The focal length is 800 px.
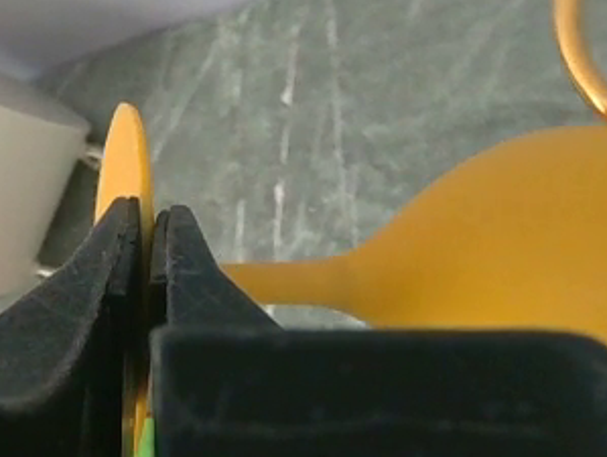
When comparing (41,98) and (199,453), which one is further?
(41,98)

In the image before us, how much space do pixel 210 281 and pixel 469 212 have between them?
3.53 inches

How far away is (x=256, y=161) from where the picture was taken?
0.60m

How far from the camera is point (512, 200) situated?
0.590 feet

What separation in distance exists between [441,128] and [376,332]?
0.47m

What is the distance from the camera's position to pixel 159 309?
0.319 feet

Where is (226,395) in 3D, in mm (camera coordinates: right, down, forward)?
(-3, 7, 34)

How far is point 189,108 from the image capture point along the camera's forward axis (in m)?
0.67

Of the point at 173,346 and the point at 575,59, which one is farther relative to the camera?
the point at 575,59

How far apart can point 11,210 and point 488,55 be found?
40.8 centimetres

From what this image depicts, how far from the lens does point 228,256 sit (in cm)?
61.0

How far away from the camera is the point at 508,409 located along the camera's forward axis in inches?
1.37

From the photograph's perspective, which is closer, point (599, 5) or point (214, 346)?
point (214, 346)

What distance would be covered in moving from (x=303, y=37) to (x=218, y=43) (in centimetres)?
10.0

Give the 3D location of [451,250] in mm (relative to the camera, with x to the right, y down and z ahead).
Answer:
(31, 4, 178)

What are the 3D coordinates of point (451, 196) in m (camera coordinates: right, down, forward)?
(0.032, -0.008, 0.185)

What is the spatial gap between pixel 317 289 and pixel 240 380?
0.14 m

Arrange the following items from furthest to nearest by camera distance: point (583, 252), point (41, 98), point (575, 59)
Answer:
point (41, 98) → point (575, 59) → point (583, 252)

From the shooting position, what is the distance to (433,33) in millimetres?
513

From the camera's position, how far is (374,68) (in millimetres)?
542

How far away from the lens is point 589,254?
177 millimetres

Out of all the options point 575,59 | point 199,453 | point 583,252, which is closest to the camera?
point 199,453

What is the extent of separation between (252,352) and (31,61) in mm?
884
